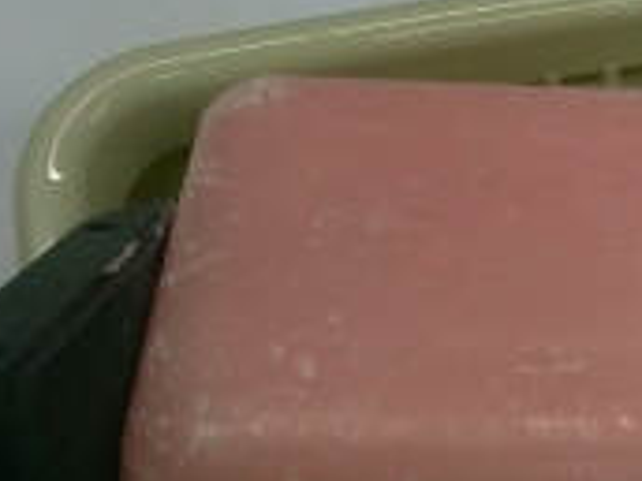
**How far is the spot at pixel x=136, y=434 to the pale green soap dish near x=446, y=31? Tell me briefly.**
It's about 69 mm.

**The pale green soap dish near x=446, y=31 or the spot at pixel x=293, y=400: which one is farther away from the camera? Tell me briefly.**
The pale green soap dish near x=446, y=31 is further.

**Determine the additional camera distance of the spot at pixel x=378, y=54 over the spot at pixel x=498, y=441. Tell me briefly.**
About 46 mm.

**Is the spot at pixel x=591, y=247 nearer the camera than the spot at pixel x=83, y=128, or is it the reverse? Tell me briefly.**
Closer: the spot at pixel x=591, y=247

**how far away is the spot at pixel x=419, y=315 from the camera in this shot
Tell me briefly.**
Close to 72 mm.

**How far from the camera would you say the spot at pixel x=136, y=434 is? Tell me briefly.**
It's roughly 73 mm from the lens.

